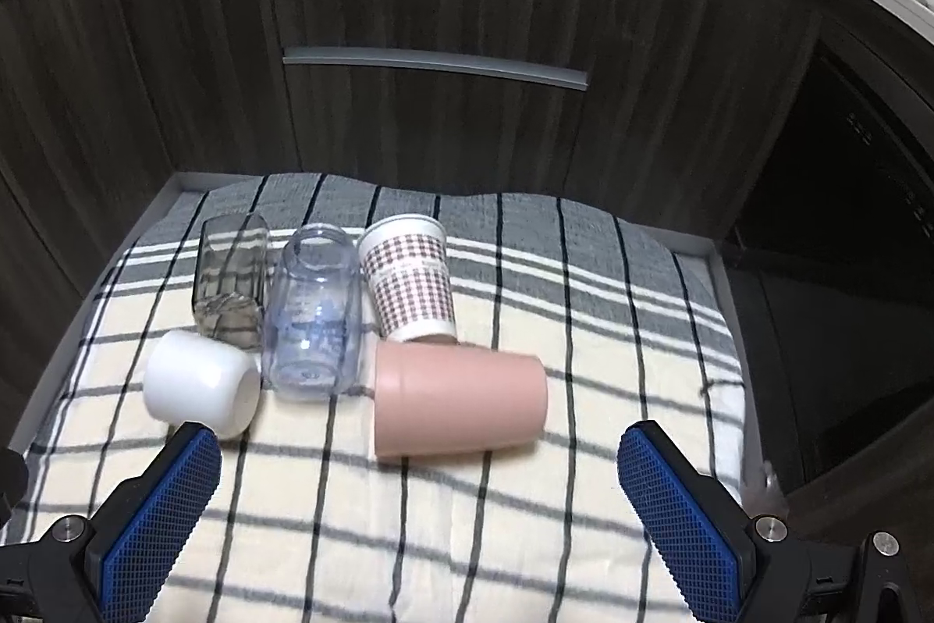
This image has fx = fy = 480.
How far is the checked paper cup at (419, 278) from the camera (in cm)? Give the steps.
Physical span ≈ 6.1 cm
Edge pixels: (366, 285), (450, 275)
Span in pixels = √((450 − 366)² + (285 − 275)²) = 85 px
Distance = focal length × physical span / span in pixels = 480 × 6.1 / 85 = 34.4 cm
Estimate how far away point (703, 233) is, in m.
0.97
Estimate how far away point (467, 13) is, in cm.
72.6
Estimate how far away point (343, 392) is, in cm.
34.2
